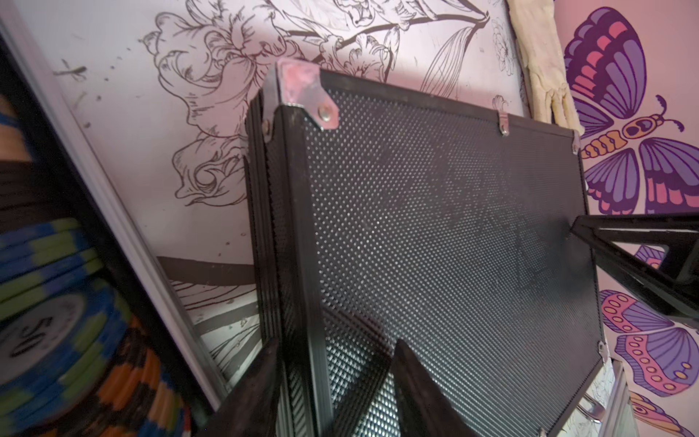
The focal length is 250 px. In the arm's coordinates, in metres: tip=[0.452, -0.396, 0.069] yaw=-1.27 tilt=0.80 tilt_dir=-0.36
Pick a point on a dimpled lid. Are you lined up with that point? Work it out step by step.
Dimpled lid: at (434, 227)
Going straight down, the gripper lands at: (338, 352)
Gap right in the picture: about 0.047 m
Gap up in the picture: about 0.047 m
Picture right, in the arm's axes = (cos(yaw), sin(yaw)) = (cos(-1.27), sin(-1.27)) = (0.296, -0.955)
Picture up, in the arm's axes = (-sin(yaw), cos(yaw)) = (0.955, 0.296)
Move = gap right * picture right + gap up * picture up = 0.047 * (0.296, -0.955) + 0.047 * (0.955, 0.296) = (0.059, -0.031) m
Target = tip + move = (0.452, -0.396) + (0.059, -0.031) = (0.511, -0.427) m
Length of the move = sqrt(0.059^2 + (-0.031)^2) = 0.067 m
Lined up (within 0.02 m)? 0.067 >= 0.02, so no
